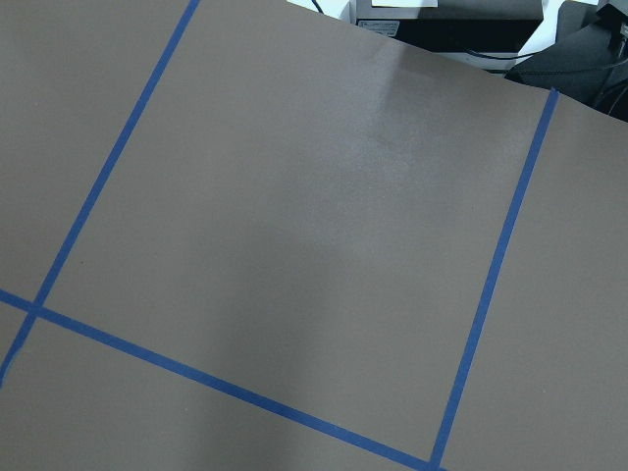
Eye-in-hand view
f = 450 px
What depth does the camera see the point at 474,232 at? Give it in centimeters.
46.0 centimeters
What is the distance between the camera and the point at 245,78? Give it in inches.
19.1 inches
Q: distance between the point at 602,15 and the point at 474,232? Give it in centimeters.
29.5 centimeters
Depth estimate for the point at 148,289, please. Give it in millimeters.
440 millimeters
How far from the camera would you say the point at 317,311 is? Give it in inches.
17.3 inches
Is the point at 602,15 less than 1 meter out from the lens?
Yes
